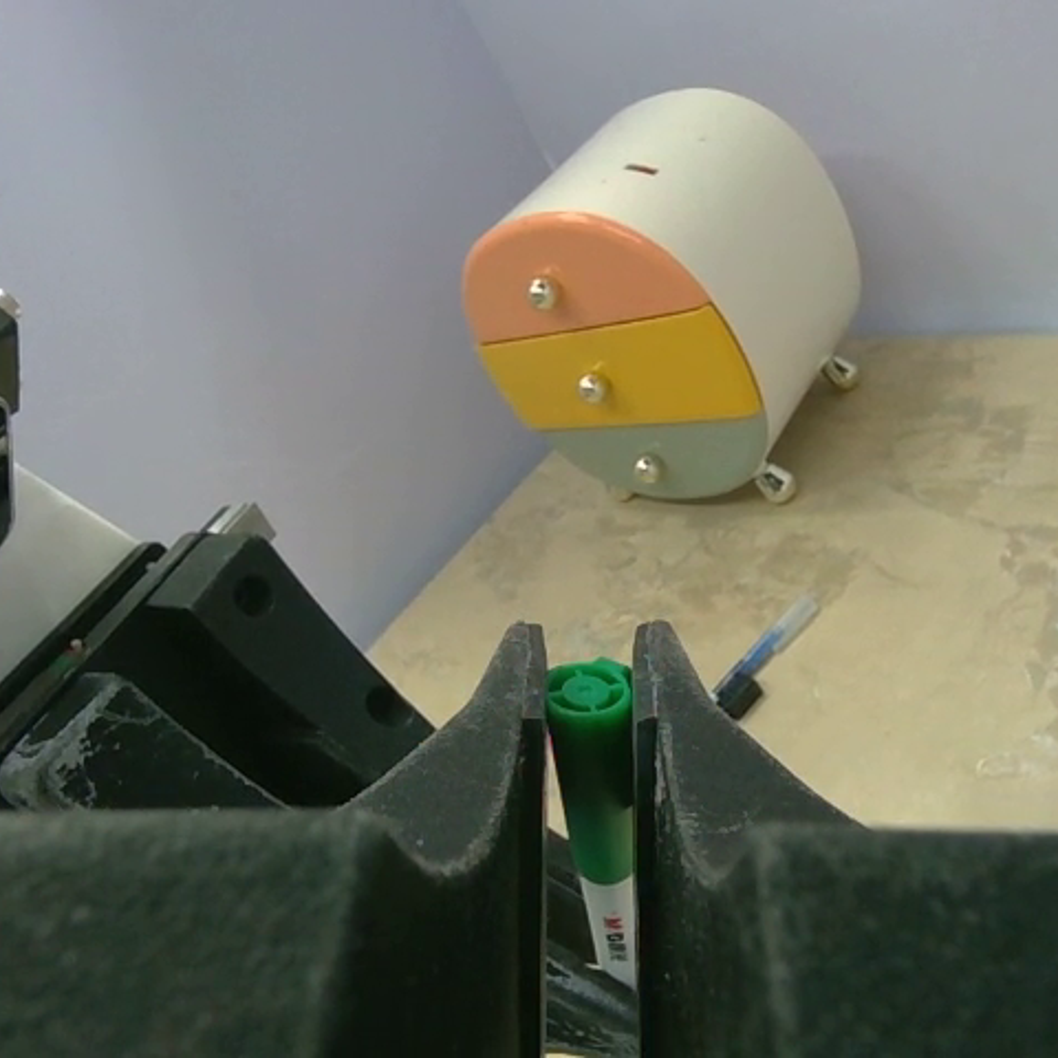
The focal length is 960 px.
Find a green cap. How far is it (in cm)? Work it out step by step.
Location: (600, 684)
Edge pixels: (588, 662), (594, 882)
Apparent size = sqrt((594 - 588)^2 + (882 - 662)^2) = 220 px
True size: about 2.9 cm
Depth = focal length * true size / apparent size = 960 * 2.9 / 220 = 12.7 cm
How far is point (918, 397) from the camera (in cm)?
68.7
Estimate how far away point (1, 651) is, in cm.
15.6
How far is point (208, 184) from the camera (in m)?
0.73
